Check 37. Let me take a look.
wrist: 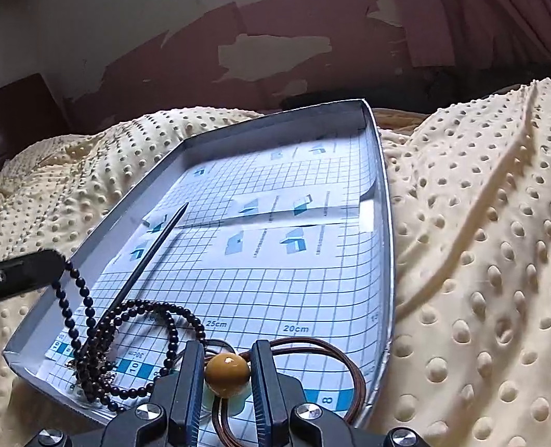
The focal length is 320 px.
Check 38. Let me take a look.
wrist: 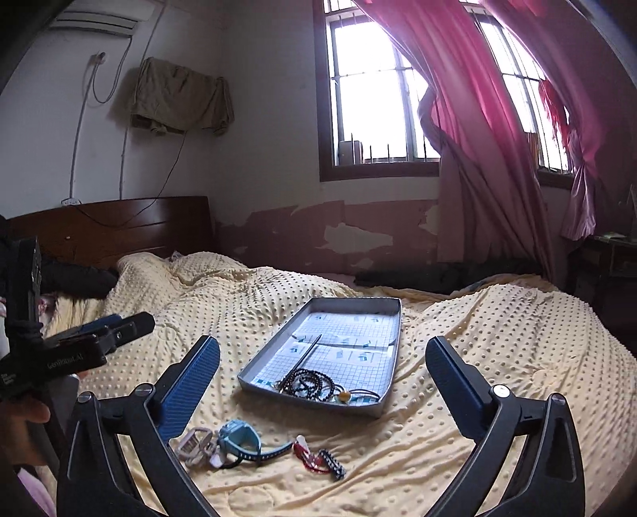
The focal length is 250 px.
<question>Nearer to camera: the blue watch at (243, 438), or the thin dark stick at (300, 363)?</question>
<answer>I'd say the blue watch.</answer>
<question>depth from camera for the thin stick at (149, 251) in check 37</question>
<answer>Its depth is about 25.3 centimeters.</answer>
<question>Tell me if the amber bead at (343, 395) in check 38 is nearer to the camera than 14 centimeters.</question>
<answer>nope</answer>
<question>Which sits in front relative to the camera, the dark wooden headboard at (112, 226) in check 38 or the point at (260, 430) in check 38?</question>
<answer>The point at (260, 430) in check 38, by the look of it.</answer>
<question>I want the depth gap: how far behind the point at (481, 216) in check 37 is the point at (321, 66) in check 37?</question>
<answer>Roughly 74.9 centimeters farther from the camera.</answer>
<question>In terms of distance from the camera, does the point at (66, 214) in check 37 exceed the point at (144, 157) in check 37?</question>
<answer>nope</answer>
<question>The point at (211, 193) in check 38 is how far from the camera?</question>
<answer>Somewhere near 165.3 centimeters.</answer>
